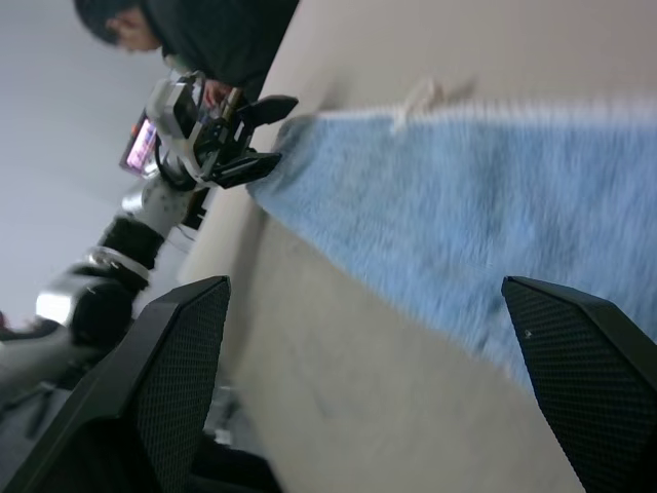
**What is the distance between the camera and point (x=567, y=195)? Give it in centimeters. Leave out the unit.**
14.6

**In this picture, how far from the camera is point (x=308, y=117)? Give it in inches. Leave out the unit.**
16.0

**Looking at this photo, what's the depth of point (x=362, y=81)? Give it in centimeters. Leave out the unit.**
33.7

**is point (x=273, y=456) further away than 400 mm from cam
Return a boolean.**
false

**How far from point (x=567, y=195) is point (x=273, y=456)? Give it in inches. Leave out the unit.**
8.9

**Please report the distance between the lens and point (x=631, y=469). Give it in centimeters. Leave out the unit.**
6.1

